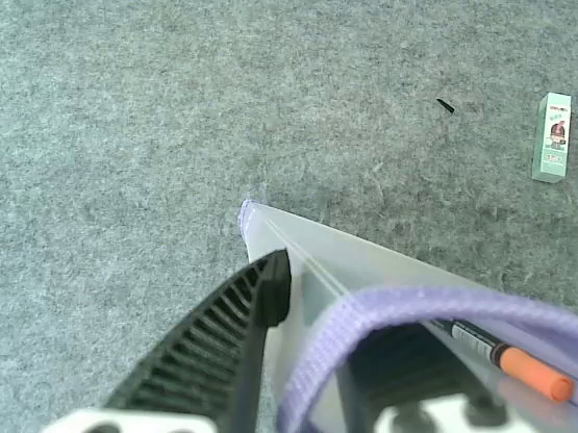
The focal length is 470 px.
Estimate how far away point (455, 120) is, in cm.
28.0
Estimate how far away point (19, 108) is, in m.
0.267
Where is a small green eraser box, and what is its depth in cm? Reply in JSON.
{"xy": [554, 113], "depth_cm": 28.0}
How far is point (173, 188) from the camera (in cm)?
27.0
